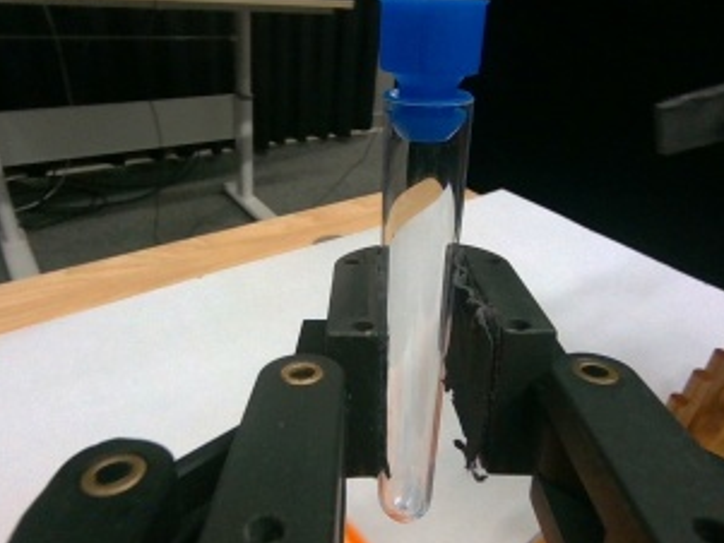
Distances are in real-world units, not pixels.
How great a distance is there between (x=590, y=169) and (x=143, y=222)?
55.05 inches

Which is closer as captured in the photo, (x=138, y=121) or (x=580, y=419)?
(x=580, y=419)

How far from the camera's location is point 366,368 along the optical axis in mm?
80

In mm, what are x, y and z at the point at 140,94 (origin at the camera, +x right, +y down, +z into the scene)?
(-804, -643, 1905)

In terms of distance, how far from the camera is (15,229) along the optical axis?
1.516 meters

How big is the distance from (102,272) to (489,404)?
0.451 m

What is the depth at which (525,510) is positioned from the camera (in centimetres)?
27.4

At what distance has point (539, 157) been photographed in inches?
46.02

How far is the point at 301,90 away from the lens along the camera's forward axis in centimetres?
241.4

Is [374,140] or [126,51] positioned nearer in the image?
[126,51]

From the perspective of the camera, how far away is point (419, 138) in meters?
0.071

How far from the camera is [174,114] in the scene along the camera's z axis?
166.8 centimetres

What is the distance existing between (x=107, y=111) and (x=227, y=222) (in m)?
0.500

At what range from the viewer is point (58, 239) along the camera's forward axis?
1.626 m

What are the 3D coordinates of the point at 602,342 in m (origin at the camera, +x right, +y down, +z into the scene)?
(0.190, 0.056, 0.408)

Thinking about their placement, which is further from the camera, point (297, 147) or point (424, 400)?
point (297, 147)

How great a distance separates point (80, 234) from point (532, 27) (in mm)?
1435

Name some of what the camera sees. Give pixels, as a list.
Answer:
- clear glass test tube (419, 299)
